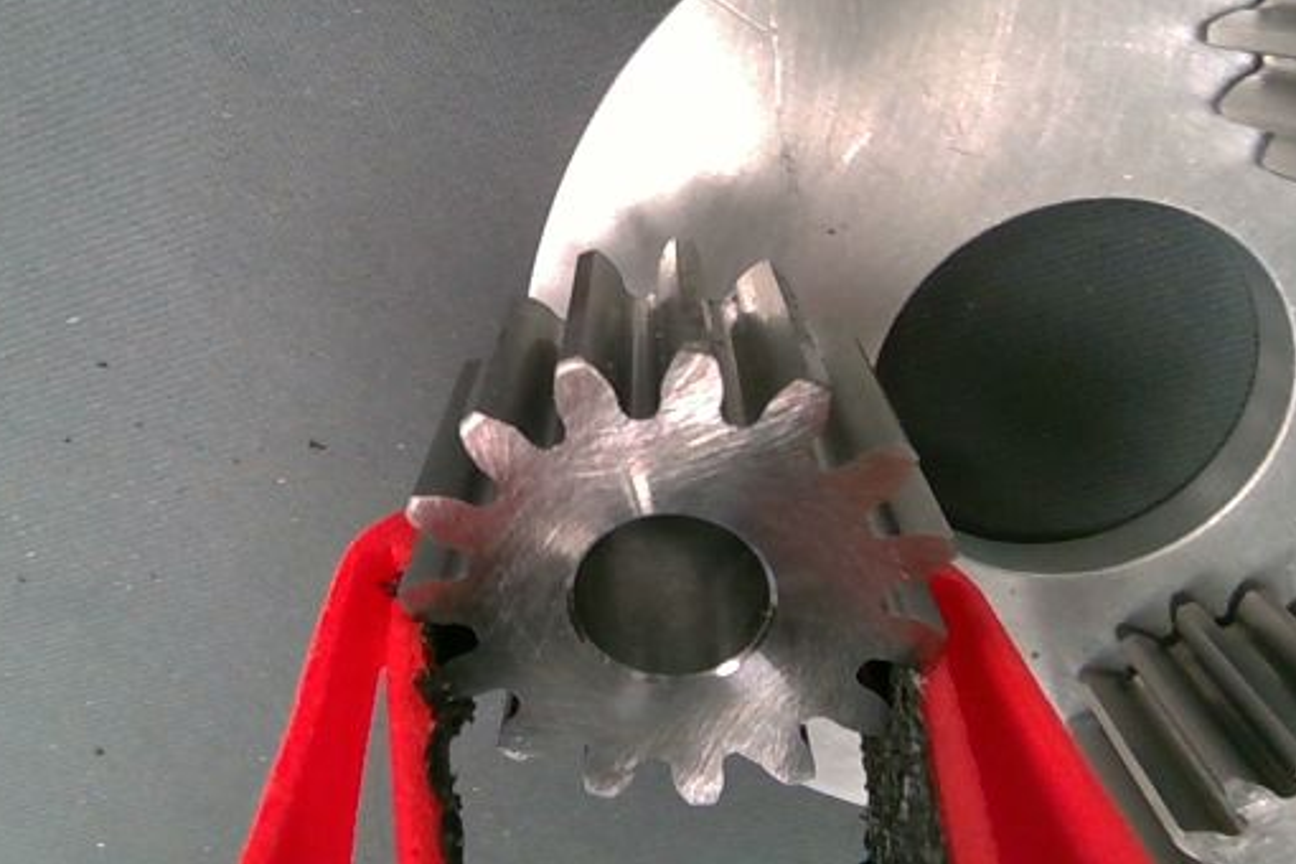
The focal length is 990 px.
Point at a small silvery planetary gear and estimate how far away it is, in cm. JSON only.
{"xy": [672, 552], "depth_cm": 7.9}
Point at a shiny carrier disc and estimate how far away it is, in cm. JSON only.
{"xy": [941, 47], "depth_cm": 10.5}
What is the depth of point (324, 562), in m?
0.142
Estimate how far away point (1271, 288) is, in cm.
11.3
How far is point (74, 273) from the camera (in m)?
0.129
